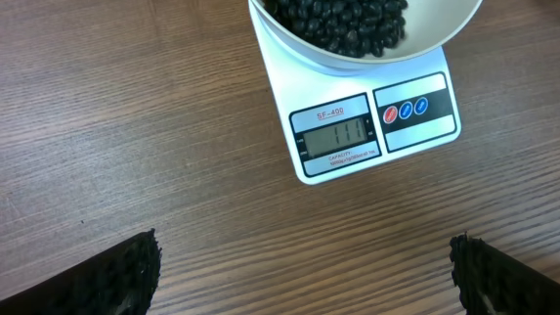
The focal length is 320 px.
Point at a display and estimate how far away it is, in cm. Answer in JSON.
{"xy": [342, 134], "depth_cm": 26.3}
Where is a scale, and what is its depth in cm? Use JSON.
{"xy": [364, 117], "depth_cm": 26.5}
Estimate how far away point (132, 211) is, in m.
0.257
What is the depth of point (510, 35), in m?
0.311
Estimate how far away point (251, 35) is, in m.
0.278
